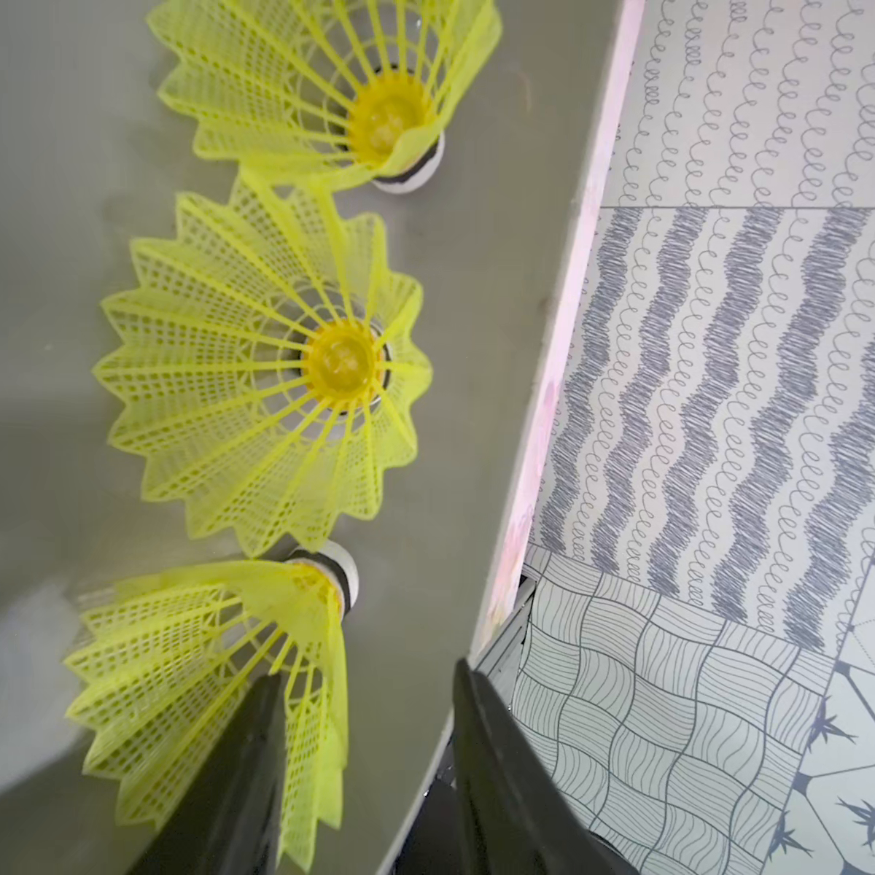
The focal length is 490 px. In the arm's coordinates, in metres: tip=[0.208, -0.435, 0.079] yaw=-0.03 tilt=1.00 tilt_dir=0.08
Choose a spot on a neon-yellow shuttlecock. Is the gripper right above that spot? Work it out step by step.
Neon-yellow shuttlecock: pixel (281, 104)
Where the gripper would land: (200, 603)
Gap right in the image ≈ 0.043 m
Gap up in the image ≈ 0.106 m
Image right, in the arm's axes = (cos(yaw), sin(yaw)) = (cos(-0.03), sin(-0.03)) = (1.000, -0.030)
Image up, in the arm's axes = (-sin(yaw), cos(yaw)) = (0.030, 1.000)
Move = gap right × image right + gap up × image up = 0.043 × (1.000, -0.030) + 0.106 × (0.030, 1.000) = (0.046, 0.105) m
New position = tip + move = (0.208, -0.435) + (0.046, 0.105) = (0.254, -0.330) m
Distance to move = √(0.046² + 0.105²) = 0.115 m
Lined up (within 0.02 m)? 0.115 ≥ 0.02, so no
